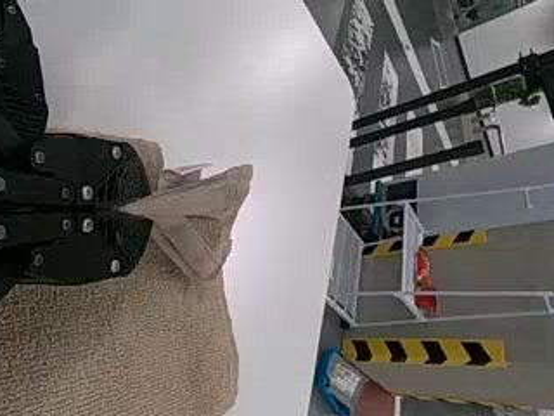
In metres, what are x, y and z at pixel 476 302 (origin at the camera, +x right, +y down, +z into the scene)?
(0.986, 0.466, 1.840)

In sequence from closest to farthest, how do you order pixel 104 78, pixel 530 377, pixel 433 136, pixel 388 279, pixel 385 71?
pixel 104 78, pixel 530 377, pixel 388 279, pixel 385 71, pixel 433 136

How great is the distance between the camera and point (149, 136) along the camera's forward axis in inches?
12.04

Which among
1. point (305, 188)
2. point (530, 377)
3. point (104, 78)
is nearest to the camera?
point (104, 78)

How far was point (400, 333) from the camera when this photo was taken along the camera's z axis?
1953mm

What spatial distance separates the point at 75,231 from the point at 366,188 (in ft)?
8.762

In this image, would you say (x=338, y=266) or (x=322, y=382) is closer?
(x=322, y=382)

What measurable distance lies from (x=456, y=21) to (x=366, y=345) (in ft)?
28.968

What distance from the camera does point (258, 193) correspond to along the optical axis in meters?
0.407

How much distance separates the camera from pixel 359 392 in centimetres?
187.4

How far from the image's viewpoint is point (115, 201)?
0.615 feet

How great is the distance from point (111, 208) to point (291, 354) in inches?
11.01

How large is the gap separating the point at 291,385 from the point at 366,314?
6.073 ft

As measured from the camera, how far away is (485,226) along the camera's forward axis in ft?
6.781

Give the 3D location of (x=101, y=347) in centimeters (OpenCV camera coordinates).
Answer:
(-10.3, 8.2, 22.0)

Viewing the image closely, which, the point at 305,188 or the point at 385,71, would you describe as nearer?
the point at 305,188

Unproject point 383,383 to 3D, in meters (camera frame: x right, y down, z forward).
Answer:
(0.668, 1.105, 2.352)

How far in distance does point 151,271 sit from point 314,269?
24.9cm

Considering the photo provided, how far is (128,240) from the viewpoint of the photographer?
19.7 centimetres

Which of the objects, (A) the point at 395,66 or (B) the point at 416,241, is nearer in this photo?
(B) the point at 416,241

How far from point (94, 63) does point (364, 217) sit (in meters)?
2.417

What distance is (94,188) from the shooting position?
175 mm

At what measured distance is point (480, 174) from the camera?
2.294m
